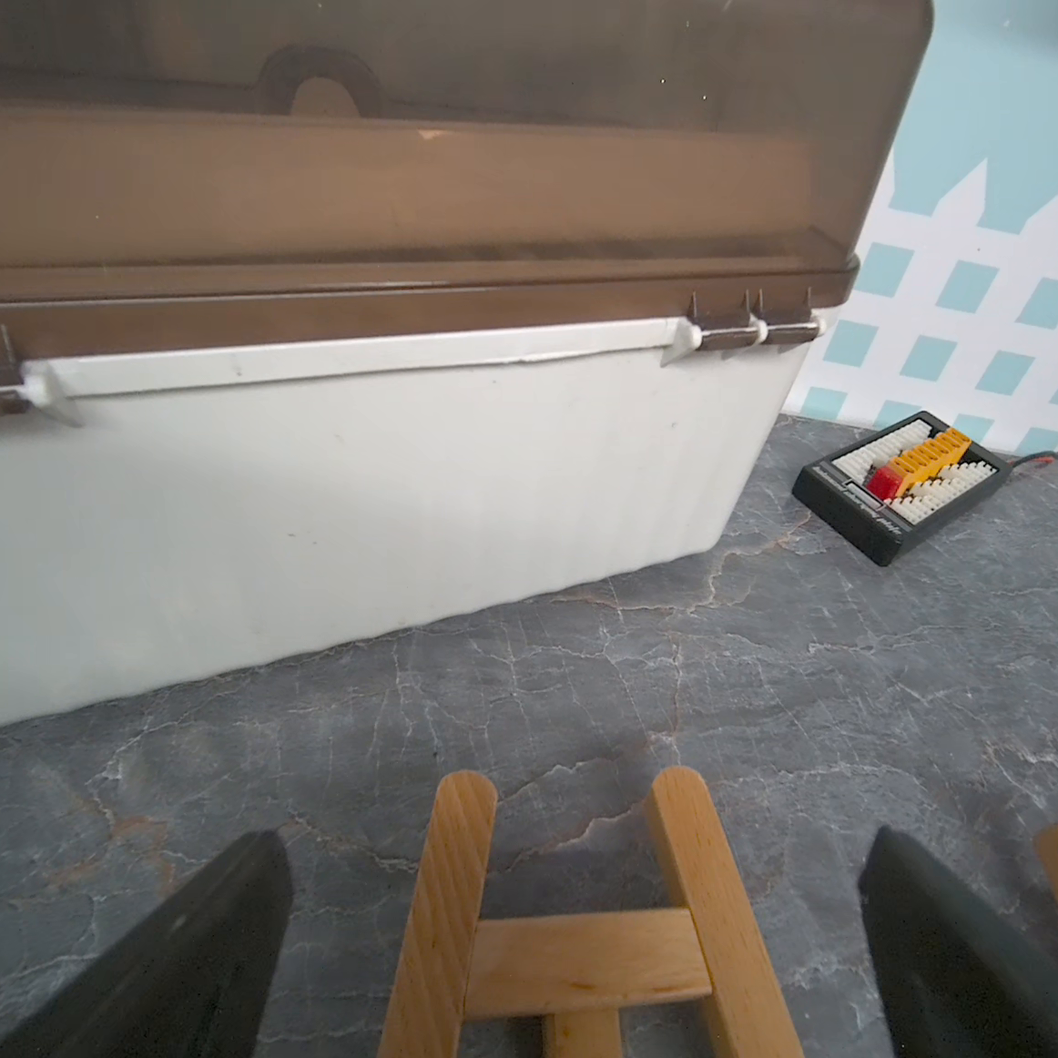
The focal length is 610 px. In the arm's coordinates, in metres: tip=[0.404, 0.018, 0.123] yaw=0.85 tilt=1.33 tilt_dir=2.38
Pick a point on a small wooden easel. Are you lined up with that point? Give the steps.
Small wooden easel: at (558, 967)
Where the gripper would land, going straight down: (516, 1016)
Offset right in the image ~ 0.011 m
Offset up in the image ~ 0.009 m
Image right, in the arm's axes = (cos(yaw), sin(yaw)) = (cos(0.85), sin(0.85)) = (0.660, 0.751)
Image up, in the arm's axes = (-sin(yaw), cos(yaw)) = (-0.751, 0.660)
Move = offset right * image right + offset up * image up = 0.011 * (0.660, 0.751) + 0.009 * (-0.751, 0.660) = (0.001, 0.014) m
New position = tip + move = (0.404, 0.018) + (0.001, 0.014) = (0.405, 0.032) m
Length of the move = sqrt(0.001**2 + 0.014**2) = 0.014 m
Lined up (within 0.02 m)? 0.014 < 0.02, so yes
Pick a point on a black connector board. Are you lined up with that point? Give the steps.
Black connector board: at (868, 520)
Where the gripper would land, going straight down: (516, 1016)
Offset right in the image ~ 0.175 m
Offset up in the image ~ 0.211 m
Image right, in the arm's axes = (cos(yaw), sin(yaw)) = (cos(0.85), sin(0.85)) = (0.660, 0.751)
Image up, in the arm's axes = (-sin(yaw), cos(yaw)) = (-0.751, 0.660)
Move = offset right * image right + offset up * image up = 0.175 * (0.660, 0.751) + 0.211 * (-0.751, 0.660) = (-0.043, 0.271) m
New position = tip + move = (0.404, 0.018) + (-0.043, 0.271) = (0.361, 0.289) m
Length of the move = sqrt((-0.043)**2 + 0.271**2) = 0.274 m
Lined up (within 0.02 m)? 0.274 >= 0.02, so no
